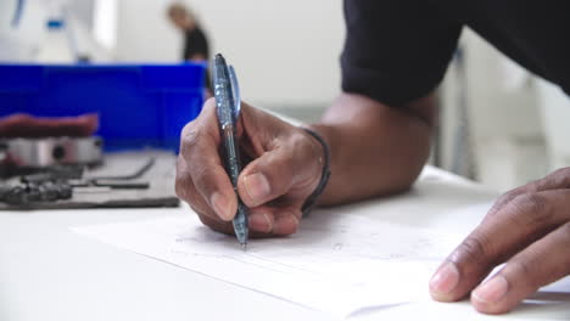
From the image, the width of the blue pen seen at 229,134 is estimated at 1.1 centimeters.
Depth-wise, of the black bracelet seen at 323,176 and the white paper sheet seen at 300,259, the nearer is the white paper sheet.
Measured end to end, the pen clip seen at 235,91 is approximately 4.0 centimeters.
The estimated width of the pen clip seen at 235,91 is 0.5 centimeters.
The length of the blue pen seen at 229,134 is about 14.1 centimeters.
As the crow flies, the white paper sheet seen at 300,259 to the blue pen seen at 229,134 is 10.6 centimeters.
